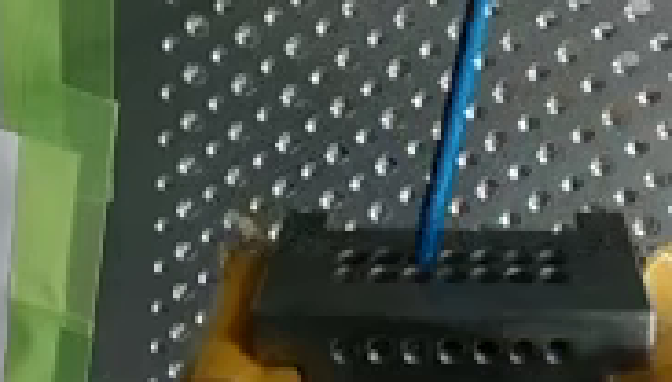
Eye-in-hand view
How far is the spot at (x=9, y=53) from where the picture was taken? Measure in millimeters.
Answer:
451mm
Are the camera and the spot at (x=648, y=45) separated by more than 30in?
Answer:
No
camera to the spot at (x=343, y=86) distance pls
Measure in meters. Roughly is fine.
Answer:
0.41m
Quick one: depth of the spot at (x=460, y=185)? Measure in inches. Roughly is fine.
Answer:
16in
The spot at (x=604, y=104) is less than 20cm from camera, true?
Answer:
No
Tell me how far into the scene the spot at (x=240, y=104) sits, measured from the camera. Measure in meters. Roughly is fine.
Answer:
0.43m
